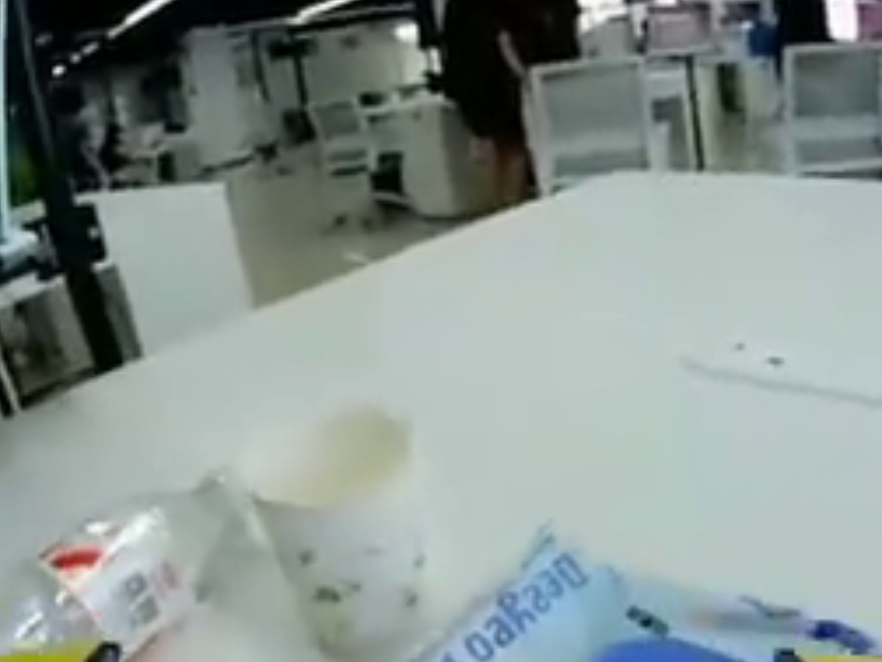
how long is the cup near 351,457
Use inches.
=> Roughly 3.7 inches.
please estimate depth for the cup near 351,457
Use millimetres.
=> The depth is 280 millimetres.
